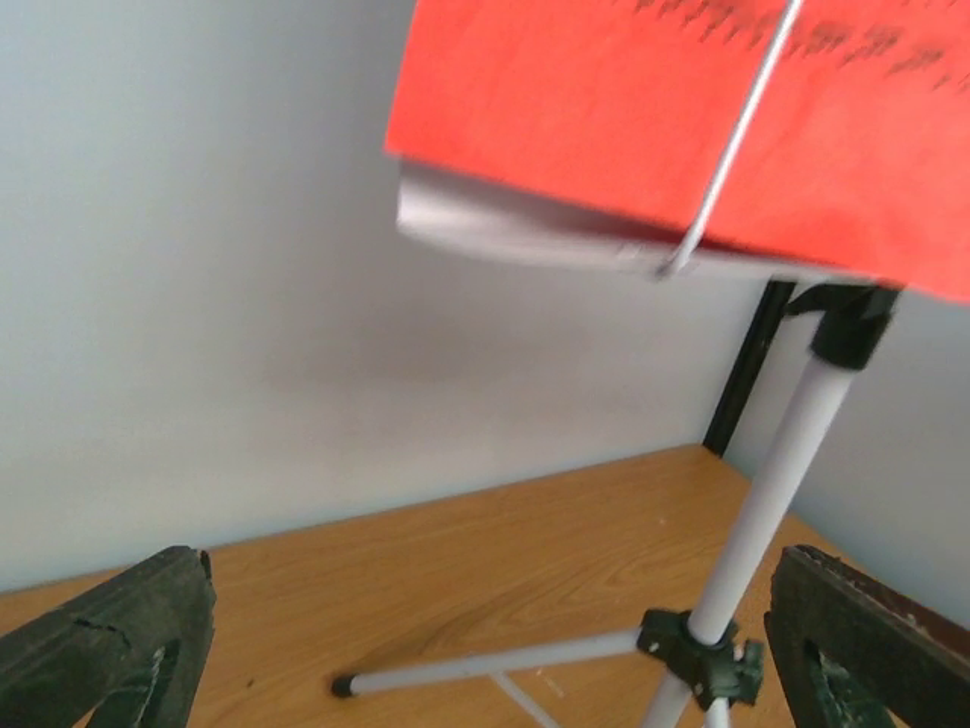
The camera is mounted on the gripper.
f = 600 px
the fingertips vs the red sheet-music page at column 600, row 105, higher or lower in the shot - lower
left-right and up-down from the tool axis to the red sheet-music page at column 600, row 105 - 2.8 cm to the right, 6.9 cm up
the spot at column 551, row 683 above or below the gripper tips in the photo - below
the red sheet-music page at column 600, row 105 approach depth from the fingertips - 8.8 cm
